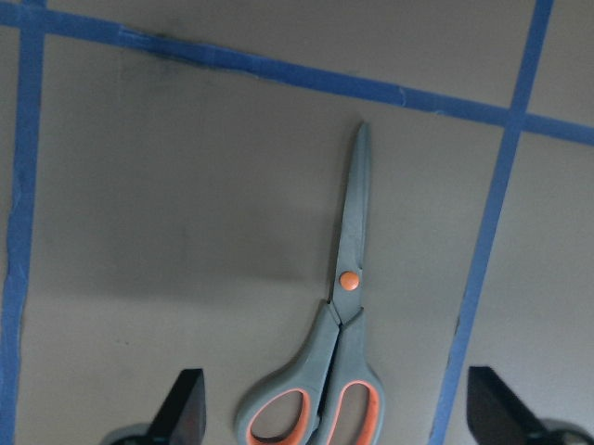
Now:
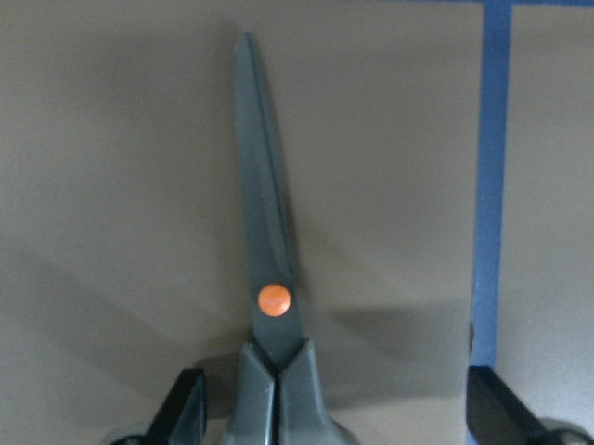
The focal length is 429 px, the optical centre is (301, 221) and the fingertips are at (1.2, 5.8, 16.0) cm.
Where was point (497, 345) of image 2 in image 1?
[472, 333]
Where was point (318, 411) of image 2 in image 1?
[361, 352]
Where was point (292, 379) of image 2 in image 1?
[350, 330]
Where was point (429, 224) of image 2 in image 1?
[447, 249]
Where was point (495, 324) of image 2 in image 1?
[473, 319]
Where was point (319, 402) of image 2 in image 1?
[362, 347]
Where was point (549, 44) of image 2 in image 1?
[538, 158]
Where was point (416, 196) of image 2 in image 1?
[443, 231]
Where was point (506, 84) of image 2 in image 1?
[508, 176]
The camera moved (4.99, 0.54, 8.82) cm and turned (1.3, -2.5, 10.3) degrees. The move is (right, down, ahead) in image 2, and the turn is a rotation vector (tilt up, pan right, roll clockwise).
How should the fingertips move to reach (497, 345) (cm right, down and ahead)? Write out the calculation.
Match in image 1: (472, 333)
Lens distortion: small
With the camera's turn undone = (472, 333) rotated by (-1.3, 2.5, -10.3) degrees = (514, 311)
Parallax in y = 311 - 345 = -34 px
Pixels from centre = 311 - 221 = 90 px
Depth = (focal length * move down - pixels from centre * move ahead) / parallax = (429 * 0.54 - 90 * 8.82) / (-34) = (231.66 - 793.8) / (-34) = -562.14 / (-34) = 16.5 cm
Right of the camera = (x - centre x) * depth / focal length = (497 - 301) * 16.5 / 429 = 7.5 cm
Down from the camera = (y - centre y) * depth / focal length = (345 - 221) * 16.5 / 429 = 4.8 cm
From the fingertips = (right, down, depth) - fingertips = (7.5, 4.8, 16.5) - (1.2, 5.8, 16.0) = (6.3, -1.0, 0.5) cm
Between the fingers? no
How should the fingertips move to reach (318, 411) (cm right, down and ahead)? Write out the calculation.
Match in image 1: (361, 352)
Lens distortion: small
With the camera's turn undone = (361, 352) rotated by (-1.3, 2.5, -10.3) degrees = (404, 349)
Parallax in x = 404 - 318 = 86 px
Pixels from centre = 404 - 301 = 103 px
Depth = (focal length * move right - pixels from centre * move ahead) / parallax = (429 * 4.99 - 103 * 8.82) / 86 = (2140.71 - 908.46) / 86 = 1232.25 / 86 = 14.3 cm
Right of the camera = (x - centre x) * depth / focal length = (318 - 301) * 14.3 / 429 = 0.6 cm
Down from the camera = (y - centre y) * depth / focal length = (411 - 221) * 14.3 / 429 = 6.3 cm
From the fingertips = (right, down, depth) - fingertips = (0.6, 6.3, 14.3) - (1.2, 5.8, 16.0) = (-0.6, 0.5, -1.7) cm
Between the fingers? yes
